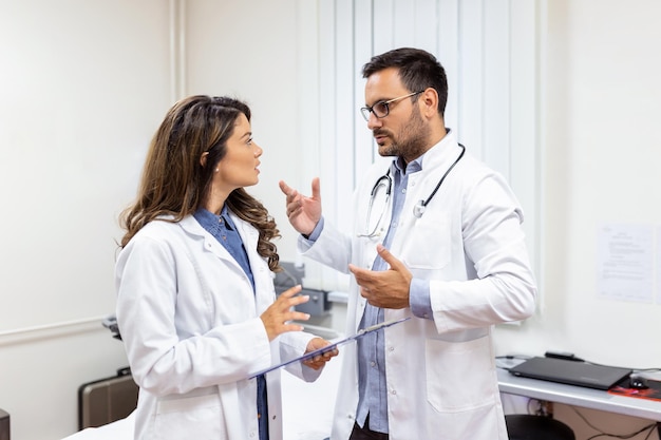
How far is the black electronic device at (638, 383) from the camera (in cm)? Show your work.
Endpoints: (628, 382), (646, 382)
Physical size ≈ 5.9 cm
Size in the image = 646 - 628 = 18 px
Focal length ≈ 590 px
Distance from the camera = focal length · physical size / size in the image = 590 · 5.9 / 18 = 193.4 cm
